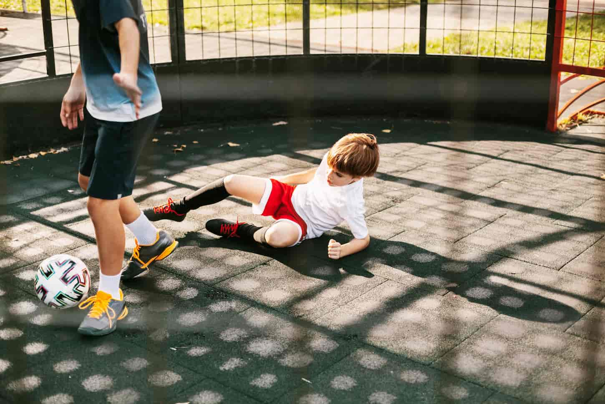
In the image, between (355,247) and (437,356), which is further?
(355,247)

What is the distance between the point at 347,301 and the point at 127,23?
178 cm

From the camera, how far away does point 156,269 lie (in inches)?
167

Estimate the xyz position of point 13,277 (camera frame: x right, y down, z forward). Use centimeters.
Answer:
(-163, 43, 412)

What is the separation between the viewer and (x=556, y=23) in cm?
708

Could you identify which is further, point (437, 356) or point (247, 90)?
point (247, 90)

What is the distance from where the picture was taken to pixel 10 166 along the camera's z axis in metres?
6.26

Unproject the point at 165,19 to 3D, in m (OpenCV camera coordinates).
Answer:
(-2.43, -3.22, 12.95)

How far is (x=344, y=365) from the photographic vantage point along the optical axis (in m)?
3.24

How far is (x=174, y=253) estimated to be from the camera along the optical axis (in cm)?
447

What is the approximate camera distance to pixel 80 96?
3732 millimetres

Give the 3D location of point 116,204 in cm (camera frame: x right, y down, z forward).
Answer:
(-89, 1, 350)

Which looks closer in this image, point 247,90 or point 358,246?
point 358,246

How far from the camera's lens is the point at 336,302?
386cm

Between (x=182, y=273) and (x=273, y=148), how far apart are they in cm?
284

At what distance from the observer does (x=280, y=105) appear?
792 cm

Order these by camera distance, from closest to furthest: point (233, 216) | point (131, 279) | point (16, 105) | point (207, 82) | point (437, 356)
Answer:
1. point (437, 356)
2. point (131, 279)
3. point (233, 216)
4. point (16, 105)
5. point (207, 82)

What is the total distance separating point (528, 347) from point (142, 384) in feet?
5.76

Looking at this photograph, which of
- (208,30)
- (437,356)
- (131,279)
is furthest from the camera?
(208,30)

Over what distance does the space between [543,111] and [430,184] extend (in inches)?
89.8

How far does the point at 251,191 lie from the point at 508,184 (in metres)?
2.30

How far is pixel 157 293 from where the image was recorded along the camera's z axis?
13.0ft

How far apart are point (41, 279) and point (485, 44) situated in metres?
9.65
